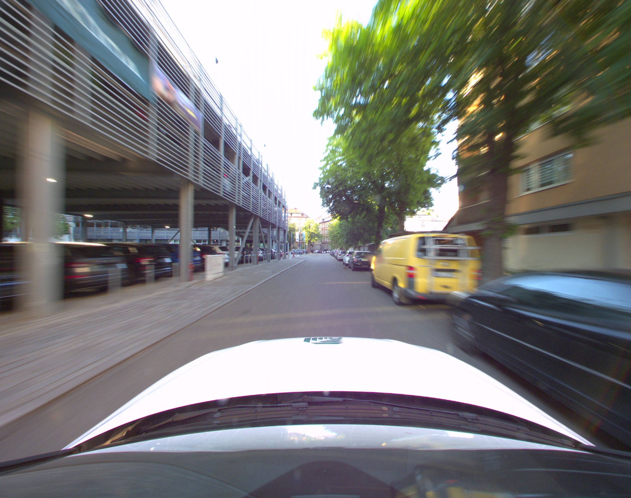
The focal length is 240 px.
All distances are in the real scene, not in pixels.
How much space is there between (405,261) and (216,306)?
16.9ft

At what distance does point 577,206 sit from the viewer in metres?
8.12

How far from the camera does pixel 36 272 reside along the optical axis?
5.02 meters

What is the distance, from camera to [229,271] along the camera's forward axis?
1421 cm

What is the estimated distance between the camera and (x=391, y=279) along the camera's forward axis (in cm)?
701

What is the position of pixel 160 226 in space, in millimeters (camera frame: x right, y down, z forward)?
(-24732, -3195, 36559)

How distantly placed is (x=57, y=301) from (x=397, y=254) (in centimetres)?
822

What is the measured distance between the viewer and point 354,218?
28.9 m

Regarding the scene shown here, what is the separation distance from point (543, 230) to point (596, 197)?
2.29 metres

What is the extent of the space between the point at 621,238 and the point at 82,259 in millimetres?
16448

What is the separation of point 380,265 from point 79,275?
911cm

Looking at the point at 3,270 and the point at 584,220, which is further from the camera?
the point at 584,220

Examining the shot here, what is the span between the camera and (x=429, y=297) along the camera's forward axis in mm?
5692

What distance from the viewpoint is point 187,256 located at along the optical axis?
33.2 feet

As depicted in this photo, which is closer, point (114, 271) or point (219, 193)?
point (114, 271)

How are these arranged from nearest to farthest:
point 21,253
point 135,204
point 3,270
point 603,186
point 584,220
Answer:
1. point 3,270
2. point 21,253
3. point 603,186
4. point 584,220
5. point 135,204

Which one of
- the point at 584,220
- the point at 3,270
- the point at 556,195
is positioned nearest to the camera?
the point at 3,270

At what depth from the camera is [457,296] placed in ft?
12.2

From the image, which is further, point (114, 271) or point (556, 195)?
point (556, 195)

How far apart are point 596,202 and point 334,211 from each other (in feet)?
64.4

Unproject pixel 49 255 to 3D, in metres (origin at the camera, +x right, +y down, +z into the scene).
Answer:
(-5.77, 0.17, 5.03)

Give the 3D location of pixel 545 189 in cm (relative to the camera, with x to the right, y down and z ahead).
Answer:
(956, -244, 999)

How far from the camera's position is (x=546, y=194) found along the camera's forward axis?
9976 millimetres
